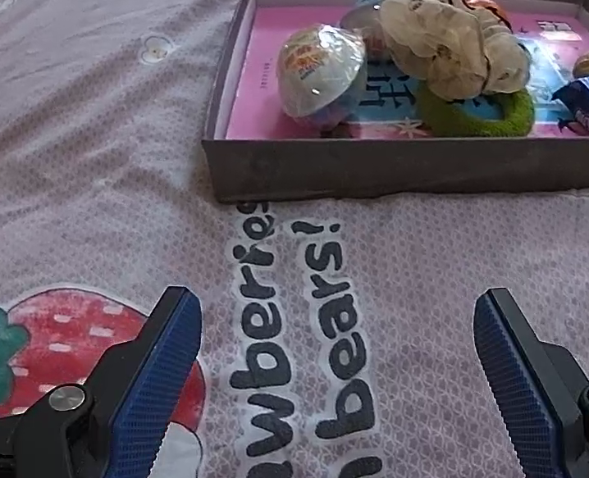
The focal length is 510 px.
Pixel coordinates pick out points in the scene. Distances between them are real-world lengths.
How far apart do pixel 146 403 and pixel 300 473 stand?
0.09 metres

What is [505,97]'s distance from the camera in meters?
0.26

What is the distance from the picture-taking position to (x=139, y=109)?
29.4 cm

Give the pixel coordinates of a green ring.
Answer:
(474, 115)

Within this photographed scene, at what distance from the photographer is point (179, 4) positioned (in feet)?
1.27

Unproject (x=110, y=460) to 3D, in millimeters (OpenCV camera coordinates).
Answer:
(-30, 36, 72)

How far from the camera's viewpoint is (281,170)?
236mm

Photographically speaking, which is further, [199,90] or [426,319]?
[199,90]

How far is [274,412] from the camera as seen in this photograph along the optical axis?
0.17 meters

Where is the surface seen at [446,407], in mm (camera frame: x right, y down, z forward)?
(53, 62, 170)

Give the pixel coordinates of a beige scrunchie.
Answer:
(454, 41)

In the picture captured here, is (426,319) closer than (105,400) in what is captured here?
No

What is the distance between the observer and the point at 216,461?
0.537 ft

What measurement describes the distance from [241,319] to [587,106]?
226 millimetres

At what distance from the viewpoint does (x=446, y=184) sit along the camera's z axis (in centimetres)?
23.8

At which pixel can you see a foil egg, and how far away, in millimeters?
(322,74), 237 millimeters

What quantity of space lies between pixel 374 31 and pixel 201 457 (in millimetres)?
255

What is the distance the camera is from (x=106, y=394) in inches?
3.27

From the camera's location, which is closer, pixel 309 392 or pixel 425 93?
pixel 309 392

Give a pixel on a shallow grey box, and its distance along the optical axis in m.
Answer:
(458, 164), 0.230 m

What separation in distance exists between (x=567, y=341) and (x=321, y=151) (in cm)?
13.6
